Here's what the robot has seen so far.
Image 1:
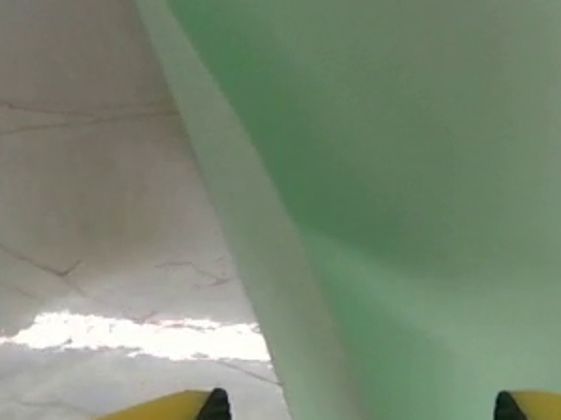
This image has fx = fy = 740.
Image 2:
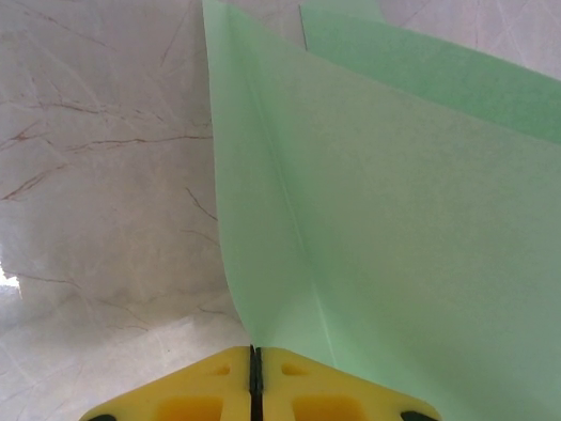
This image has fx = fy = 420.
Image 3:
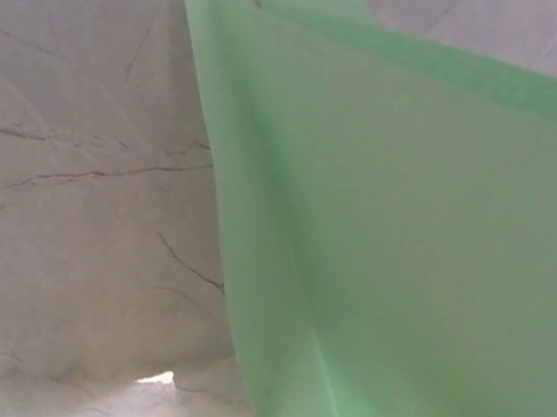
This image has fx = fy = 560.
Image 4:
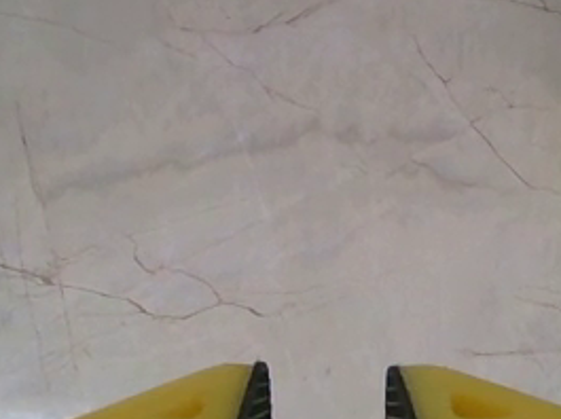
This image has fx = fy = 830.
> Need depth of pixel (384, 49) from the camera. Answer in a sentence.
I'd say 0.204 meters.
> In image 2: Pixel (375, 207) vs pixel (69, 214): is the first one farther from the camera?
Yes
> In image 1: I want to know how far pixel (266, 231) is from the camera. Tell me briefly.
Looks like 0.123 meters.
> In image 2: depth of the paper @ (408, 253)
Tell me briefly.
Approximately 0.124 meters.
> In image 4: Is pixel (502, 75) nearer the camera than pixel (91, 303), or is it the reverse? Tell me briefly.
Pixel (91, 303).
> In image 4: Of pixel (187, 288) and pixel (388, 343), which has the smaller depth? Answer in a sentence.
Pixel (187, 288) is closer to the camera.
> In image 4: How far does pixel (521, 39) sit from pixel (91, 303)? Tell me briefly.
About 0.132 meters apart.
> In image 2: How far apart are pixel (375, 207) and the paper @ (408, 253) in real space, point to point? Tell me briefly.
roughly 0.019 meters
